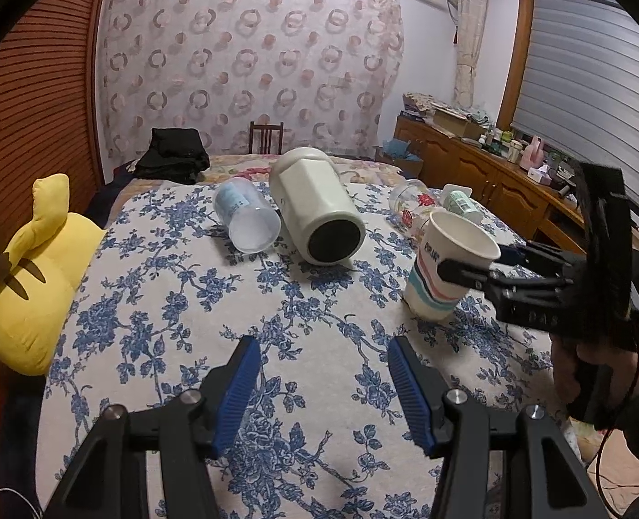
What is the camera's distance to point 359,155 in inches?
87.45

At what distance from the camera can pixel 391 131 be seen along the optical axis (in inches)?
86.66

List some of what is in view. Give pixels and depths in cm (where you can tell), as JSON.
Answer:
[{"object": "chair", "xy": [266, 137], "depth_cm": 195.4}, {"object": "pale green ceramic cup", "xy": [315, 209], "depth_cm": 25.2}, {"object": "yellow plush toy", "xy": [33, 277]}, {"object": "wooden slatted wardrobe", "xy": [33, 118]}, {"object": "cluttered wooden dresser", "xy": [479, 168], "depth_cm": 141.4}, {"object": "frosted plastic cup", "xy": [247, 218], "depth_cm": 26.5}]

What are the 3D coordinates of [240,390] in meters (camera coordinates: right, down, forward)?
(-0.029, 0.047, 0.090)

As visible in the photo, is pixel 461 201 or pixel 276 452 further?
pixel 461 201

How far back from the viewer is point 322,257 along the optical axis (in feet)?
0.904

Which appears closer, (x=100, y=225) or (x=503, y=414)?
(x=503, y=414)

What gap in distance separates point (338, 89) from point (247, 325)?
212.8 cm

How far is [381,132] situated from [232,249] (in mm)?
2268

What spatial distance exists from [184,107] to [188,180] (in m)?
1.051

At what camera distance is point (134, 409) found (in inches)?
5.41

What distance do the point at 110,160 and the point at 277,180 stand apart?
7.051 feet

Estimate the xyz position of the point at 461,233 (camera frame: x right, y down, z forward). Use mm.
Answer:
(134, -25, 239)

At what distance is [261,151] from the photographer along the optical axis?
2.008 meters

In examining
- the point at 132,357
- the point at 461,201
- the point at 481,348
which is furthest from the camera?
the point at 461,201

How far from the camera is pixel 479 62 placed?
60.45 inches

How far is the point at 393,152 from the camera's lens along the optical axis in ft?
6.442

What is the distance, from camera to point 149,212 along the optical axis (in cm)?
33.6
